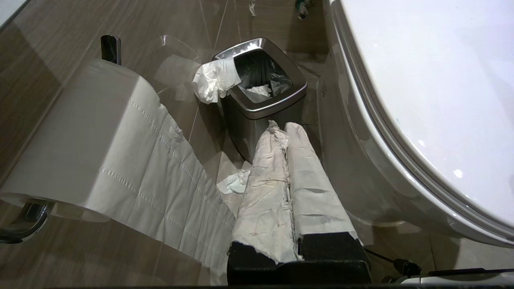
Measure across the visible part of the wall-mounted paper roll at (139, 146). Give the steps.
Physical size: about 9.8 cm
Endpoints: (115, 220), (156, 95)
Size in pixels = sqrt((156 - 115)^2 + (220 - 95)^2) = 132 px
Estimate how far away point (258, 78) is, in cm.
77.0
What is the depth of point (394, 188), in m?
0.406
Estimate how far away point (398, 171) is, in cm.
35.8
